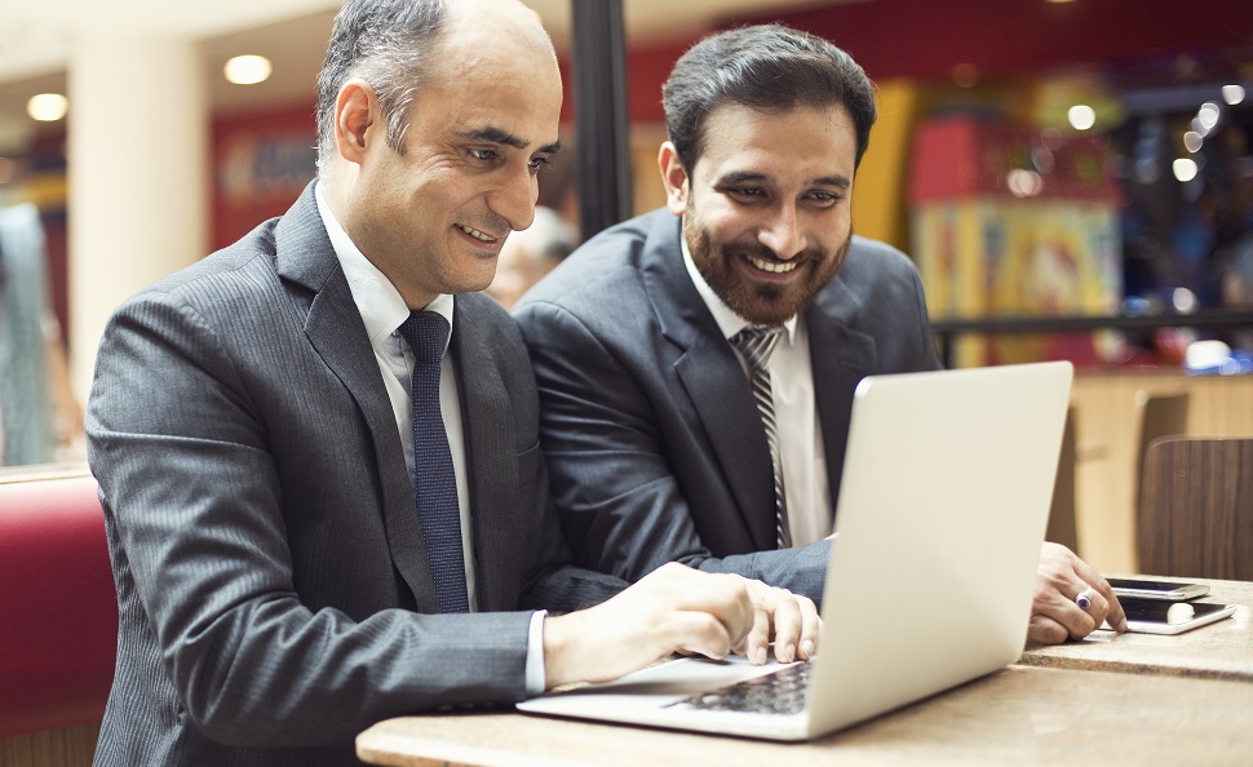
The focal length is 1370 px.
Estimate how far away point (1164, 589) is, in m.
1.628
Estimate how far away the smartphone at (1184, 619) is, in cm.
147.9
